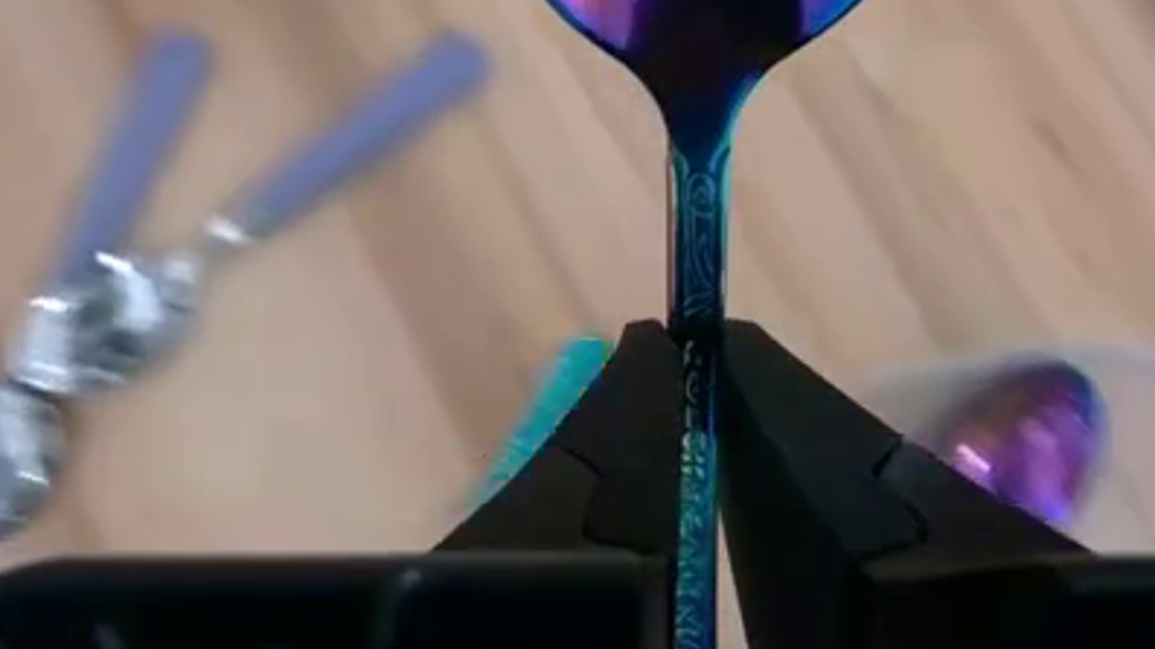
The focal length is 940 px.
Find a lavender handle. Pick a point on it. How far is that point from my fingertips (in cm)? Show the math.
Where the fingertips would meet: pixel (711, 355), depth: about 10.9 cm
Lavender handle: pixel (440, 77), depth: about 29.6 cm
Forward = object depth - fingertip depth = 29.6 - 10.9 = 18.7 cm
Right of the fingertips: about -6.7 cm
Down from the fingertips: about -5.6 cm
Straight-line distance = sqrt(forward^2 + right^2 + down^2) = sqrt(18.7^2 + (-6.7)^2 + (-5.6)^2) = 20.6 cm
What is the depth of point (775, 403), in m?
0.083
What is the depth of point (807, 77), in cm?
30.3
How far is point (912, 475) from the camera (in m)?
0.068
